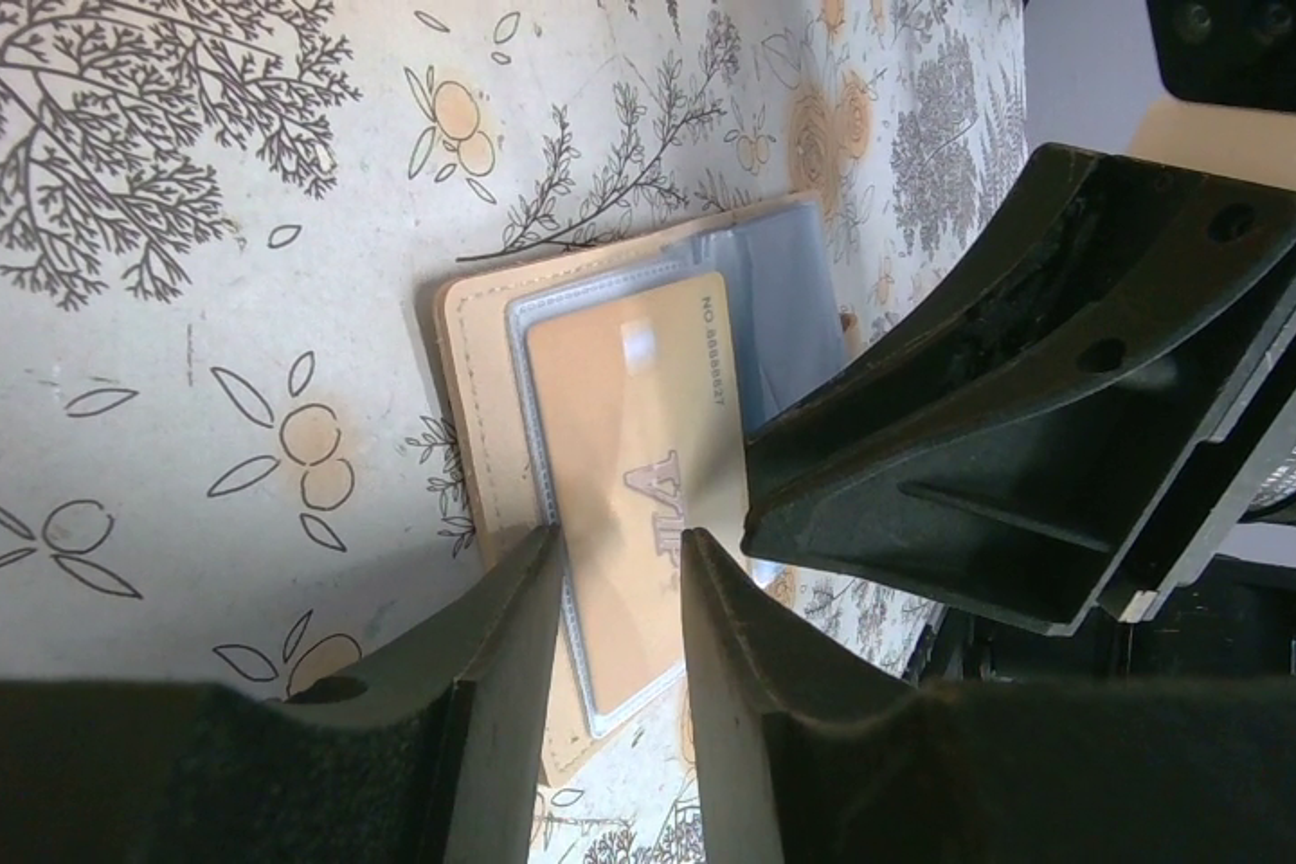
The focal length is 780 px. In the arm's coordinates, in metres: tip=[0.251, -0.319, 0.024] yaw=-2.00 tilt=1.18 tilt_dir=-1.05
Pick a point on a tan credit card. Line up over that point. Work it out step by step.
Tan credit card: pixel (630, 359)
Spot straight below the gripper: (581, 533)
Offset right in the picture: about 0.012 m
Offset up in the picture: about 0.035 m
Picture right, in the arm's axes = (cos(yaw), sin(yaw)) = (cos(-2.00), sin(-2.00)) = (-0.416, -0.909)
Picture up, in the arm's axes = (-sin(yaw), cos(yaw)) = (0.909, -0.416)
Move = offset right * picture right + offset up * picture up = 0.012 * (-0.416, -0.909) + 0.035 * (0.909, -0.416) = (0.027, -0.025) m
Target = tip + move = (0.251, -0.319) + (0.027, -0.025) = (0.278, -0.344) m
Length of the move = sqrt(0.027^2 + (-0.025)^2) = 0.037 m
Already lined up (within 0.02 m)? 0.037 >= 0.02, so no
